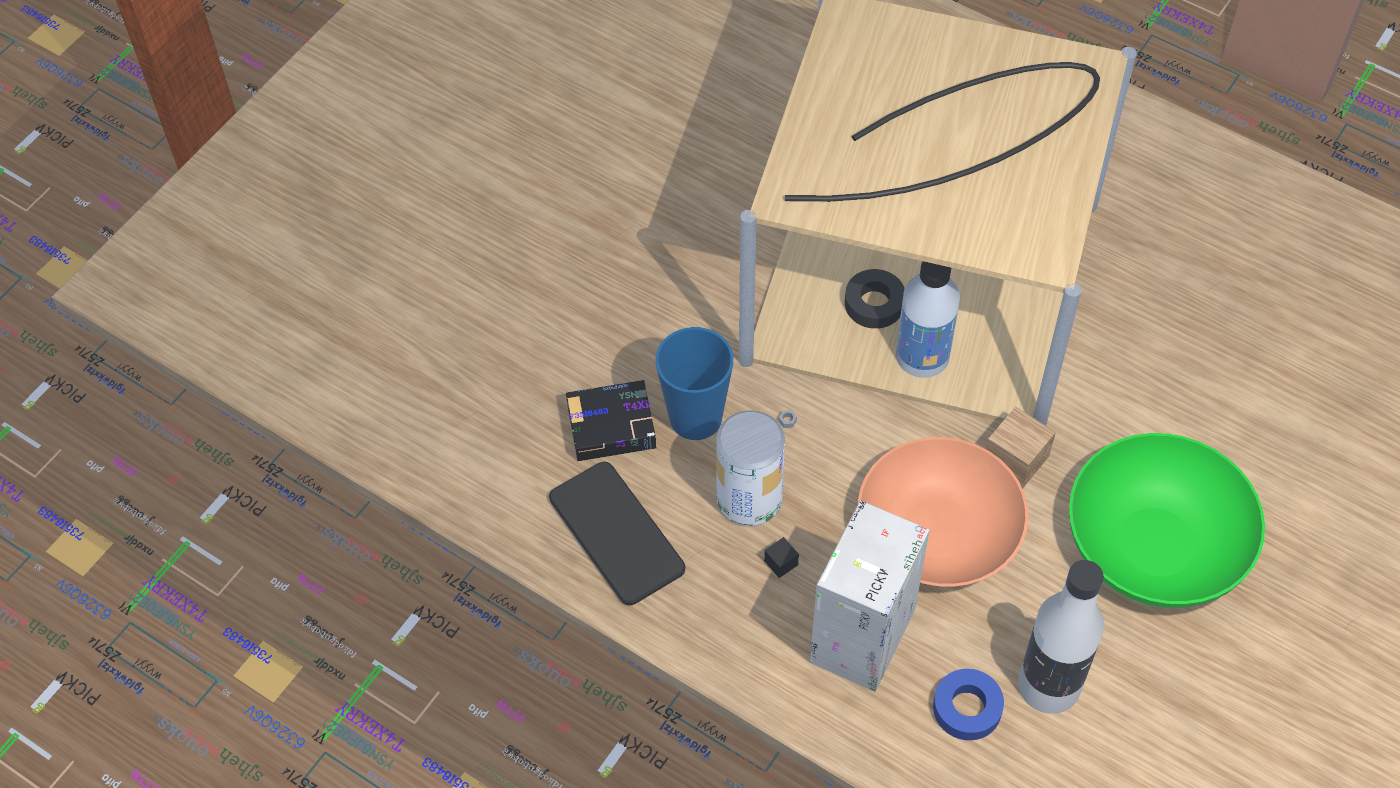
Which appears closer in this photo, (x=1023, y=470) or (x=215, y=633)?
(x=1023, y=470)

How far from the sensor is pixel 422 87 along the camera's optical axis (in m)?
2.335

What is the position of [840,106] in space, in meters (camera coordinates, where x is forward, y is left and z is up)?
(1.987, -0.138, 0.282)

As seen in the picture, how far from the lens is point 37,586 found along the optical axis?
2.873 m

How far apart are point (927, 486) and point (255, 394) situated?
2.312ft

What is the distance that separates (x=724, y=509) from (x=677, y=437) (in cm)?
10.7

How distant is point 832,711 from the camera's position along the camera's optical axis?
192.2 centimetres

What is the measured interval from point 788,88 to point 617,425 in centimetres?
50.3

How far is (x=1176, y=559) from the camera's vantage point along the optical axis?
6.560 feet

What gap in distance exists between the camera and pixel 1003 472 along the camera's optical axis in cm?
201.7

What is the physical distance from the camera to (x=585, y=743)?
2739mm

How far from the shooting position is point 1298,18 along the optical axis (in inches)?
126.03

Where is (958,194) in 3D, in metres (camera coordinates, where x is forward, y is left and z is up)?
(1.928, -0.246, 0.190)

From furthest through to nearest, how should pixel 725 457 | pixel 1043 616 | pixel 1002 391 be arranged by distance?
pixel 1002 391, pixel 725 457, pixel 1043 616

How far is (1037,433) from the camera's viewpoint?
2026 mm

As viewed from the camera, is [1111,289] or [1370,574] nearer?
[1370,574]

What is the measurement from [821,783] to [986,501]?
2.633 feet
